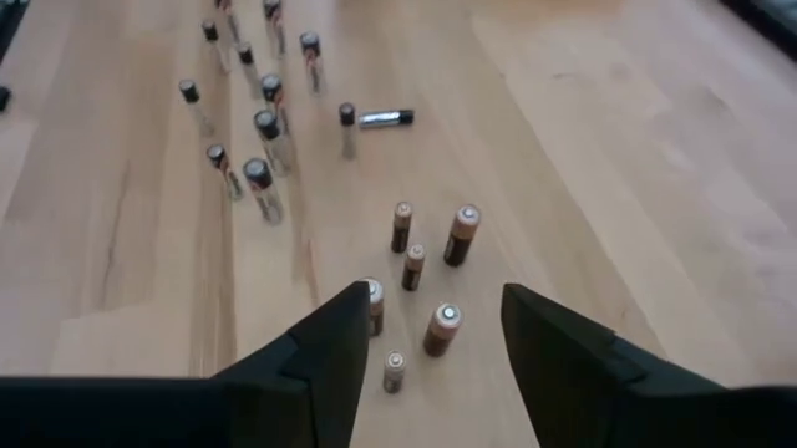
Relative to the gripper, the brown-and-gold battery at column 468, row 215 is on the right.
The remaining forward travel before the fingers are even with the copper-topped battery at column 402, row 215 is 11.4 cm.
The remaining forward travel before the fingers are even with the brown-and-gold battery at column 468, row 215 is 10.8 cm.
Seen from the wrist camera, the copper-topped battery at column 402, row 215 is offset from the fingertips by 1.0 cm to the left.
